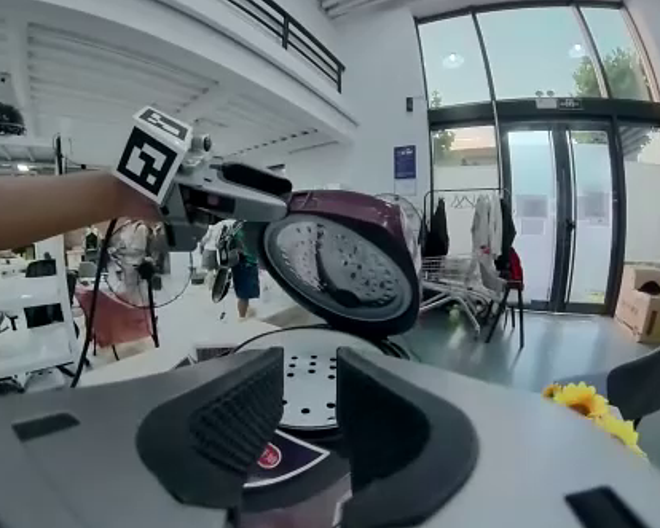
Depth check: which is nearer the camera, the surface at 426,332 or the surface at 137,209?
The surface at 137,209.
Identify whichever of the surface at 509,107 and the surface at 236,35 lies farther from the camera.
The surface at 509,107.
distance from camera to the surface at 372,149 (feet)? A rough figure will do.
Around 11 ft.
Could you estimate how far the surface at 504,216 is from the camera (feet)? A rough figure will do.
Around 8 ft.
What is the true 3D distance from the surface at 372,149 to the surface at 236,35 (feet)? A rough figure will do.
Around 8 ft.
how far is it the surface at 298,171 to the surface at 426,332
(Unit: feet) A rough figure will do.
Around 10 ft.
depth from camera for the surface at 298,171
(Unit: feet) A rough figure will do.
Around 13 ft.
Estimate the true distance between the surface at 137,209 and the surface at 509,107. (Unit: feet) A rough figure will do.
Around 13 ft.
